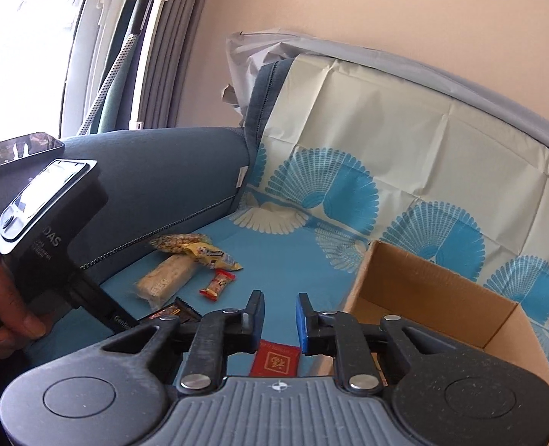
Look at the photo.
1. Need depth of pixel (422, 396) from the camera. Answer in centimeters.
approximately 4.7cm
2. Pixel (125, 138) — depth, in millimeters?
approximately 401mm
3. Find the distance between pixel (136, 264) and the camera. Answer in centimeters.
approximately 40.7cm
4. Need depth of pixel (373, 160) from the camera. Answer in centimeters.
approximately 61.7cm
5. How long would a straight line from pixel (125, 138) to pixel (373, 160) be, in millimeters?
approximately 514mm
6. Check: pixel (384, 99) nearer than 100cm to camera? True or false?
true
